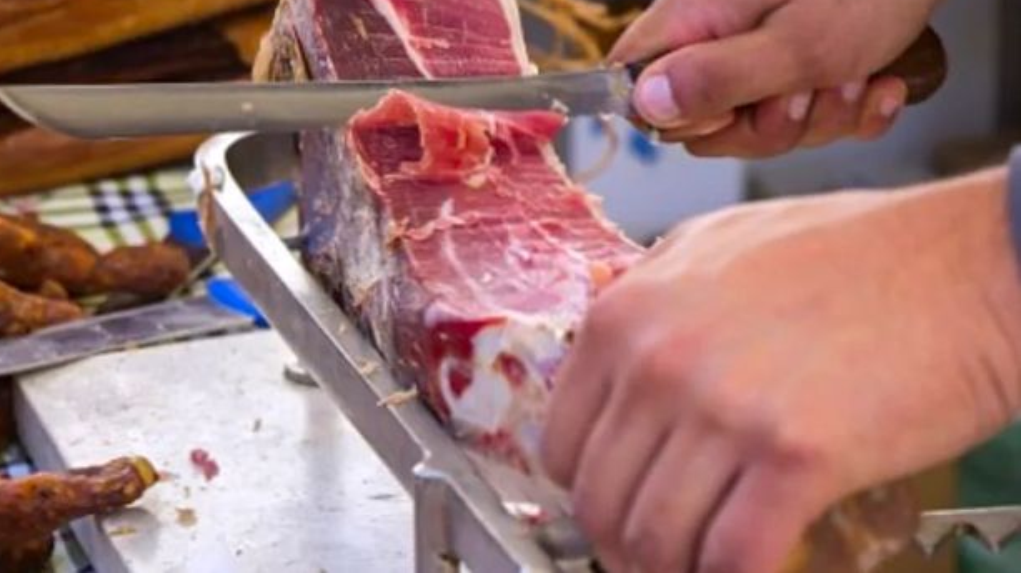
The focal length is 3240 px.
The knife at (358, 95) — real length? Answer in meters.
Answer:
0.34 metres
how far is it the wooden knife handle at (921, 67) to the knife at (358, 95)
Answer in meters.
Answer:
0.28 metres
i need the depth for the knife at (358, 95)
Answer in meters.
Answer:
1.19 metres
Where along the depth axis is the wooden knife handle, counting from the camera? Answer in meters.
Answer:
1.35 metres
